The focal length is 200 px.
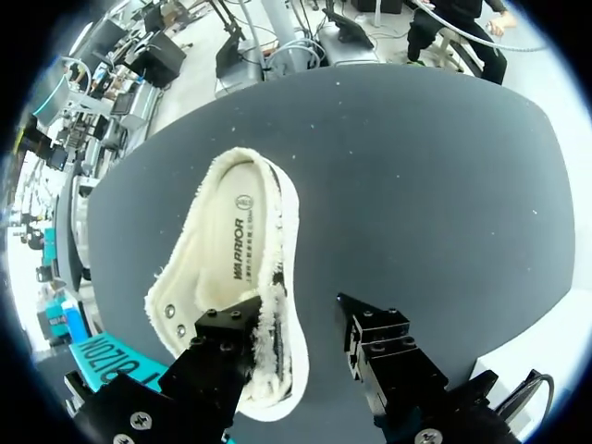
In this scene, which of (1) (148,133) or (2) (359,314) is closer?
(2) (359,314)

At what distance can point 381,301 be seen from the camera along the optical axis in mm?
154

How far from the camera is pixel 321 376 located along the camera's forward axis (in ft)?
0.532

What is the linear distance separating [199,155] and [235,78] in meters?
0.806

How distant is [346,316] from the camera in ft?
0.291

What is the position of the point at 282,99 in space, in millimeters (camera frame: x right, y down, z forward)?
(-21, -137, 177)

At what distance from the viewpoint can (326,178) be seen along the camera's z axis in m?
0.166

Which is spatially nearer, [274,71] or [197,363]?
[197,363]

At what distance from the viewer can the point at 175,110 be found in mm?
1163

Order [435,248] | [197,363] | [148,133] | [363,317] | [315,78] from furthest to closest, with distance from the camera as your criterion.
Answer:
[148,133]
[315,78]
[435,248]
[363,317]
[197,363]

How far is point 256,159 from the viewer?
12.8 centimetres

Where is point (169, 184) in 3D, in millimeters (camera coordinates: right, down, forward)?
(-168, -55, 203)

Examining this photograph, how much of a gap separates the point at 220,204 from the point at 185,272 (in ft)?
0.195

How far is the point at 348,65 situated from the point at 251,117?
13.1 cm

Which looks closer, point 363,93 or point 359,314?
point 359,314

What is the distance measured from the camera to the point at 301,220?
0.170 metres

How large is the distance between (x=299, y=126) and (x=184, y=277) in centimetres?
16.4

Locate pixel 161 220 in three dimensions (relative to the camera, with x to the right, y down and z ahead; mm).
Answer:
(-181, -9, 205)

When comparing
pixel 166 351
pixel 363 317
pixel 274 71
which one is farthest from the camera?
pixel 274 71

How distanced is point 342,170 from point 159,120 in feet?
6.217

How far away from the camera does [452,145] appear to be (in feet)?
0.465

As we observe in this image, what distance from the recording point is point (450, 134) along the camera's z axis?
0.466ft

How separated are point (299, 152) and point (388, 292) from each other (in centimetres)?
15.0
